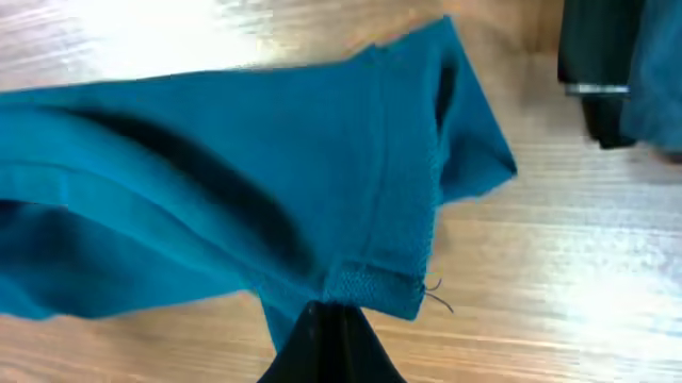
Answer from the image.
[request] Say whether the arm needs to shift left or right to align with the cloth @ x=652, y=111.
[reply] right
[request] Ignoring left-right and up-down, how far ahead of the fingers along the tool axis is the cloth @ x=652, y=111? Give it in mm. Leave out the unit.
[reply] 54
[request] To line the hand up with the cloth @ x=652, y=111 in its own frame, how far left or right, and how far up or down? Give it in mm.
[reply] right: 114 and up: 46
